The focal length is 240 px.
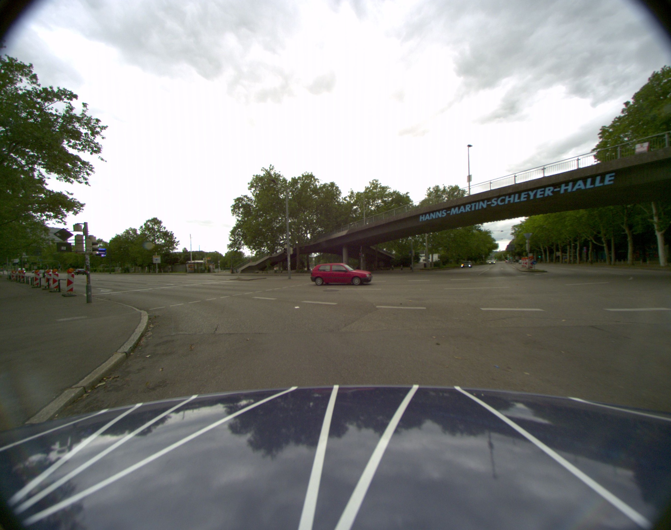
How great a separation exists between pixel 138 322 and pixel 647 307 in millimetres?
14231

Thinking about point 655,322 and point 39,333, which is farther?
point 39,333

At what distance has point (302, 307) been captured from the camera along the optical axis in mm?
8738

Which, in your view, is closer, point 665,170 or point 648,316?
point 648,316

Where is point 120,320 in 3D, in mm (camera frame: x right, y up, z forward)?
(-6374, -1559, 6937)

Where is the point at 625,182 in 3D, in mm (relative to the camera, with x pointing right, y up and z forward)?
(16463, 4877, 13433)

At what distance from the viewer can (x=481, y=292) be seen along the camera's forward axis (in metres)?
10.1

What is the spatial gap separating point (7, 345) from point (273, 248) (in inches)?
1182

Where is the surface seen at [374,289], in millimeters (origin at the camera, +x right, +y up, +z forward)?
(1906, -1126, 11885)

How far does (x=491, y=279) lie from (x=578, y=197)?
847 centimetres

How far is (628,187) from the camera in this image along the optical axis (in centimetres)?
1387

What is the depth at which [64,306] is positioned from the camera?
34.6 feet

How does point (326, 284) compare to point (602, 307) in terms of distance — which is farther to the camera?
point (326, 284)

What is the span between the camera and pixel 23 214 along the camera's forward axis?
27419 millimetres

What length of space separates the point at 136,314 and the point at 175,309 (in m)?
1.17

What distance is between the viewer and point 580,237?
55.4 meters

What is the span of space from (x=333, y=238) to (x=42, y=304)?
28381mm

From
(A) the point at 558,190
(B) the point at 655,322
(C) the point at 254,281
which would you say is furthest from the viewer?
(C) the point at 254,281

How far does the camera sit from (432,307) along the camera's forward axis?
7228 millimetres

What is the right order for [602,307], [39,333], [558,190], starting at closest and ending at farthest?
[39,333], [602,307], [558,190]

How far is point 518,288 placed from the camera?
35.3 feet

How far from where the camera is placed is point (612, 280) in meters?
13.0

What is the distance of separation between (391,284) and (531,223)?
7392cm
